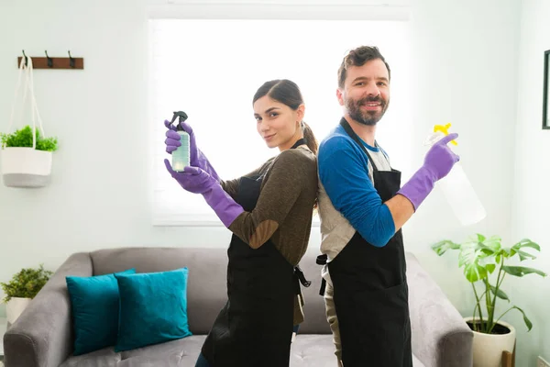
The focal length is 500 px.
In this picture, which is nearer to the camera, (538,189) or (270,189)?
(270,189)

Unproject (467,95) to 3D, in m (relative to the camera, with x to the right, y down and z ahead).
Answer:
(1.08, -0.49, 2.81)

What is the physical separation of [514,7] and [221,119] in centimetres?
174

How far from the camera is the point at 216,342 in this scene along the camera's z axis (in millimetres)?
1305

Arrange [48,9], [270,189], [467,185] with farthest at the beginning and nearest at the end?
[48,9] → [467,185] → [270,189]

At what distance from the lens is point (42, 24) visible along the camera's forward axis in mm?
2781

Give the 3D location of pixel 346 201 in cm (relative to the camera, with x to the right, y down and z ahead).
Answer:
(17, 4, 120)

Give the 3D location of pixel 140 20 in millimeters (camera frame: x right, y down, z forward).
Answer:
(-749, -907, 2787)

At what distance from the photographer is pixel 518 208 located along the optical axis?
276cm

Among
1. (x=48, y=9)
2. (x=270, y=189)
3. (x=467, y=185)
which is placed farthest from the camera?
(x=48, y=9)

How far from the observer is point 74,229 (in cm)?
287

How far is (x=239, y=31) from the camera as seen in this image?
2.77 m

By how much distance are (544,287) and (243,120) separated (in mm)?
1768

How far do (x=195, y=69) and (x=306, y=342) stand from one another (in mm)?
1573

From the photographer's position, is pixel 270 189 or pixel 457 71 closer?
pixel 270 189

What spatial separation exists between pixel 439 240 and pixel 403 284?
5.53ft

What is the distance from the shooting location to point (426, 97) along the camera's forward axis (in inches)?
111

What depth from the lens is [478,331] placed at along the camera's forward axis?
2521 mm

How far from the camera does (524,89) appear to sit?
8.89 feet

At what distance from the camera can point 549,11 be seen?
2.47m

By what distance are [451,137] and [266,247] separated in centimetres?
57

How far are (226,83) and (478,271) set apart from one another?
1.64m

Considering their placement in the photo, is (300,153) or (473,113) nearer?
(300,153)
